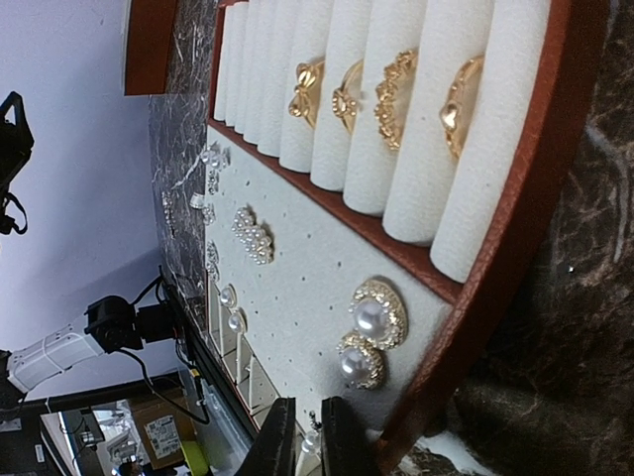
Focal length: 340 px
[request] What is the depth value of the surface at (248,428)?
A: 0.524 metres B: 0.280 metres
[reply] B
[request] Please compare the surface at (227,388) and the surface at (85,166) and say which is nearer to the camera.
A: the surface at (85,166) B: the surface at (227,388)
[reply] B
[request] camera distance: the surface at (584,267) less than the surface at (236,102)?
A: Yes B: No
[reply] A
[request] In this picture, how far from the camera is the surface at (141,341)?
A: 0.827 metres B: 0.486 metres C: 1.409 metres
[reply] B
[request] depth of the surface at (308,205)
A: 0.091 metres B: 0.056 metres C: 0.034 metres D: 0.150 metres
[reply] A
